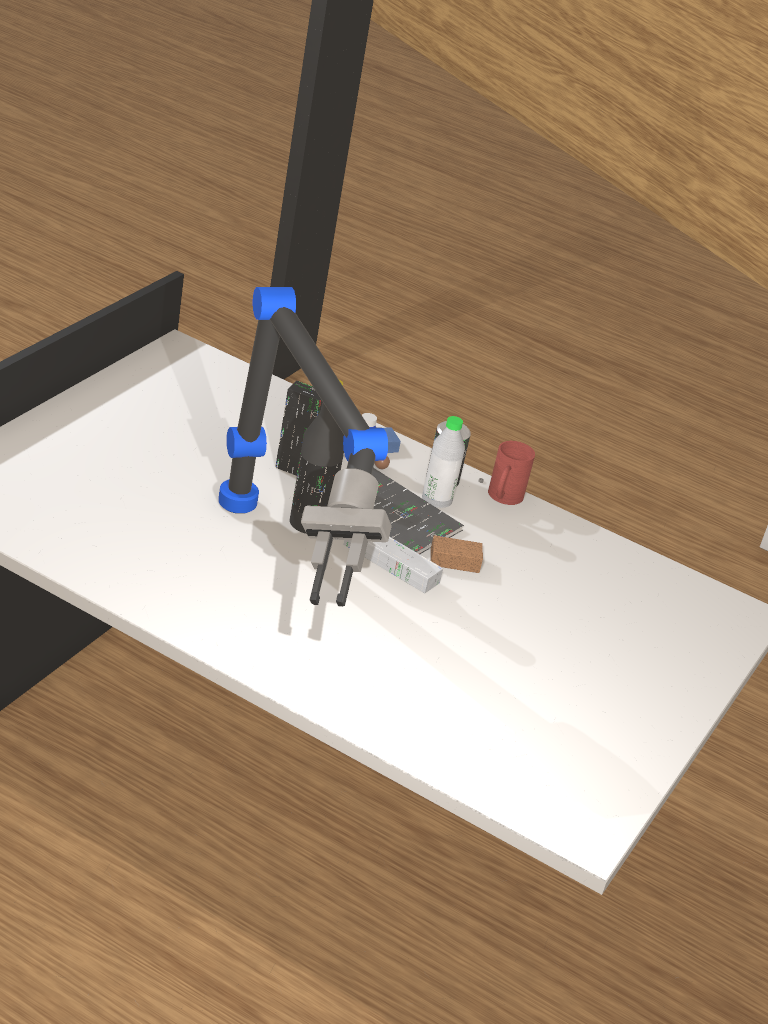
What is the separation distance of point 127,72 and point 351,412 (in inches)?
173.66

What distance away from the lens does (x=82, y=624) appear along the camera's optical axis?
12.267 ft

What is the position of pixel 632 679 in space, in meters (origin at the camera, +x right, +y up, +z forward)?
(0.425, -0.286, 2.825)

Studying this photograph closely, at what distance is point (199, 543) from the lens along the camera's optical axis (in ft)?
9.620

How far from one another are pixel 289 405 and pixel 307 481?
202mm

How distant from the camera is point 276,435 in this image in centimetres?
326.5

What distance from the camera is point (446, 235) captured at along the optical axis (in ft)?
19.538

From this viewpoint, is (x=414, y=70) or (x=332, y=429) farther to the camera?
(x=414, y=70)

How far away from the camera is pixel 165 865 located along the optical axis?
330.3 cm

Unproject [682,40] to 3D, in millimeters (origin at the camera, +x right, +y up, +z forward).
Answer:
(1110, 1754, 6148)

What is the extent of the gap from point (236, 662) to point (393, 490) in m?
0.605

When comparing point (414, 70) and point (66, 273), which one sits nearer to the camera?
point (66, 273)

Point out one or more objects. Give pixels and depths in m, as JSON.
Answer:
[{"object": "bottle", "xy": [445, 465], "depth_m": 3.099}]

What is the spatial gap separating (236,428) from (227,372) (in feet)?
1.635

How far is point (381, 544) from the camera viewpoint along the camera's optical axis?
9.725 ft

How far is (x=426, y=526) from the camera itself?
3.074m

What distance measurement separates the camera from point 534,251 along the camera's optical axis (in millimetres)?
5971

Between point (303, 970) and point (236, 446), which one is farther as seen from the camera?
point (303, 970)
